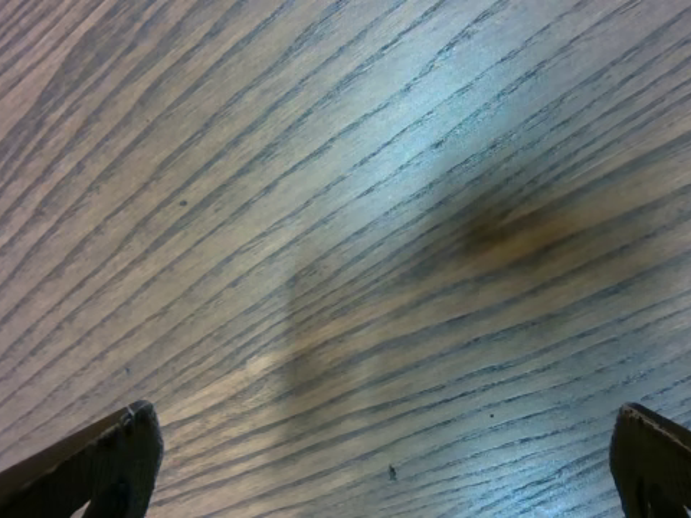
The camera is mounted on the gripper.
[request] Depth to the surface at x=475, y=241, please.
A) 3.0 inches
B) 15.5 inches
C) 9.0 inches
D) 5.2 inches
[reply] D)
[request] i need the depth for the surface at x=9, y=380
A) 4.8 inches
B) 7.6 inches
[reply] B)
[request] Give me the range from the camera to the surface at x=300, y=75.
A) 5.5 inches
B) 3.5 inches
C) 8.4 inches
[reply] A)
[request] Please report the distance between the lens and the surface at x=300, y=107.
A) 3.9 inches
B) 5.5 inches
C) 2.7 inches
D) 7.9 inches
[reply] B)
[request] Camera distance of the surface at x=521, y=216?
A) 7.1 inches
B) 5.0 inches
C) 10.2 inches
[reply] B)
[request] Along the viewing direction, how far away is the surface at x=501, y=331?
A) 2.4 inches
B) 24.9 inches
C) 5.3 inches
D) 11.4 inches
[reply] C)
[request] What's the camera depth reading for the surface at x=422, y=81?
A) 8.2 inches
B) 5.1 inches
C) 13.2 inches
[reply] B)
